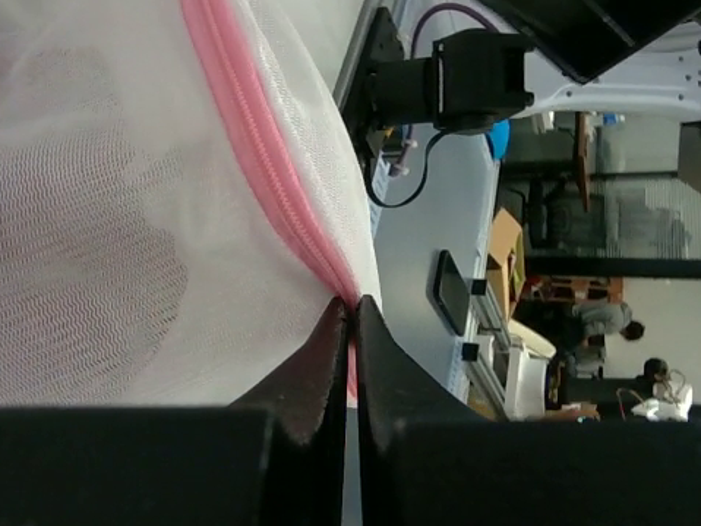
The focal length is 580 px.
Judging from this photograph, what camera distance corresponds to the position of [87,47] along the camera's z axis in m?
0.177

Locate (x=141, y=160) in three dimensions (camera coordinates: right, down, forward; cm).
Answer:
(-6.2, -3.0, 16.8)

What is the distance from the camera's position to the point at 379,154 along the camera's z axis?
0.590 meters

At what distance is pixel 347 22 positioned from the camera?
533 mm

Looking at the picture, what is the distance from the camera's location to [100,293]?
17.6 centimetres

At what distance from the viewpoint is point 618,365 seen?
12.544 ft

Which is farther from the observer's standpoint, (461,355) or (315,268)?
(461,355)

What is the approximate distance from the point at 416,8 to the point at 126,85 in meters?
0.612

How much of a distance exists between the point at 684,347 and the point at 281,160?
410.9 centimetres

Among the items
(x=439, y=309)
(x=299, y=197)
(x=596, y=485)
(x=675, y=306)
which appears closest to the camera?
(x=596, y=485)

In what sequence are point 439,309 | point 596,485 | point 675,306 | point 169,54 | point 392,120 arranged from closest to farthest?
point 596,485 → point 169,54 → point 392,120 → point 439,309 → point 675,306

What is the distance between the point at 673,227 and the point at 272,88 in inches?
164.68

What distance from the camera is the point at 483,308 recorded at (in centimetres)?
98.4

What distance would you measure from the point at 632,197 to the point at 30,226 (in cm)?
413.6

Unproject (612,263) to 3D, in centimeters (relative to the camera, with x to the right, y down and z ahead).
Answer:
(177.0, -0.2, 385.4)

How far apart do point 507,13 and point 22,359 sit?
19.8 cm

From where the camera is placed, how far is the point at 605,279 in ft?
12.922

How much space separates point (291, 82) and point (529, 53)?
0.407m

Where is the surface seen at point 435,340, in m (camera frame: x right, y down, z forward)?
(0.115, 0.105, 0.787)

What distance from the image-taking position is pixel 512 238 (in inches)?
82.91

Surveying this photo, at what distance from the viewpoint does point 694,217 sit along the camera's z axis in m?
3.657

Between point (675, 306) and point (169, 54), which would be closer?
point (169, 54)
